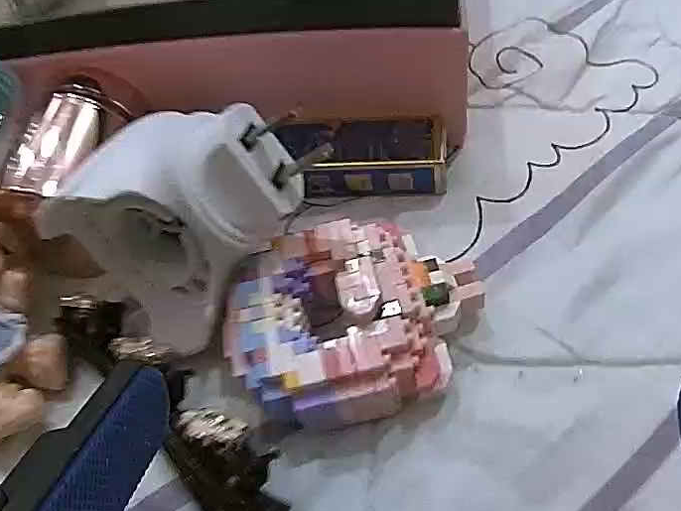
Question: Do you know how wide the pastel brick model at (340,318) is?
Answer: About 57mm

